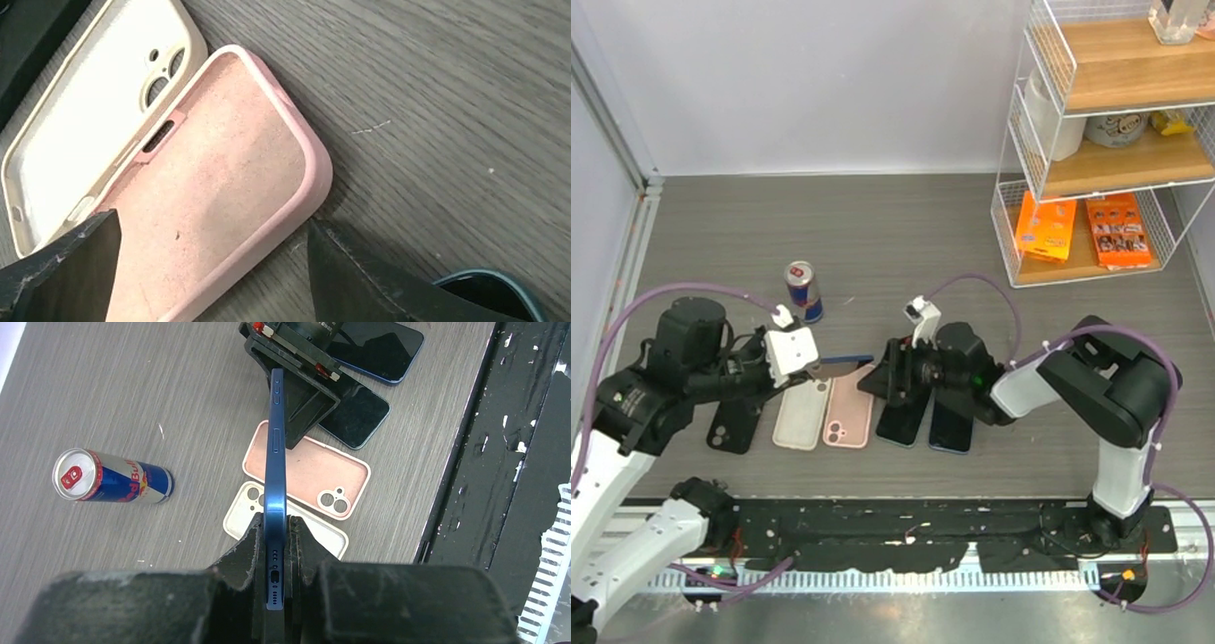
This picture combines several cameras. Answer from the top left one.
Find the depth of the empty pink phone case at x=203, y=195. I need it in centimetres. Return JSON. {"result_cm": 18.7}
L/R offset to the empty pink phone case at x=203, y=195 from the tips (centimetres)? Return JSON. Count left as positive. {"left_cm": 0.3}
